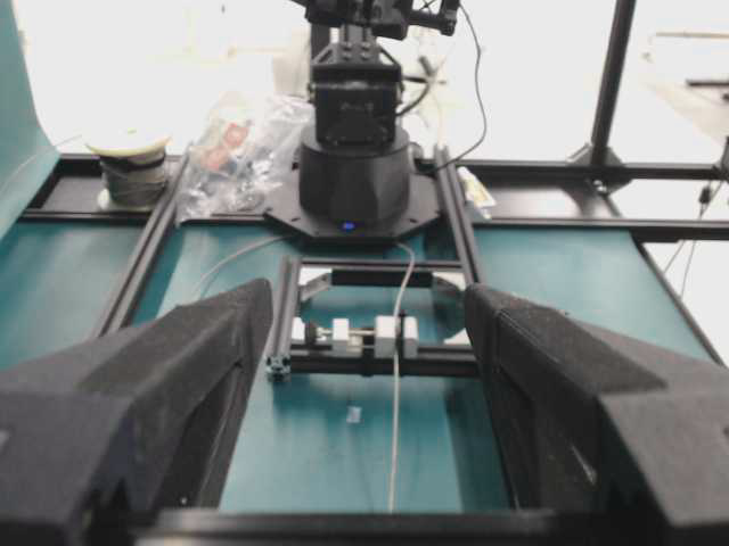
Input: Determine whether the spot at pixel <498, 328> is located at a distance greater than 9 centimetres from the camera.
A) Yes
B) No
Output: A)
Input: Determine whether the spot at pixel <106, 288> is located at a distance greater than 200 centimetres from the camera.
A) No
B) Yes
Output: A)
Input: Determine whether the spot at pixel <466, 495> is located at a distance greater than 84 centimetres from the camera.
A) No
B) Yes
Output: A)
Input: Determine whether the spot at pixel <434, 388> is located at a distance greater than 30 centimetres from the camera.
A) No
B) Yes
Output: B)
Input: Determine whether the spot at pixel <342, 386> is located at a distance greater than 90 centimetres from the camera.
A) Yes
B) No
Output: B)
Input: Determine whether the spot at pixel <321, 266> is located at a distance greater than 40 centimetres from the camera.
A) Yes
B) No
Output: A)
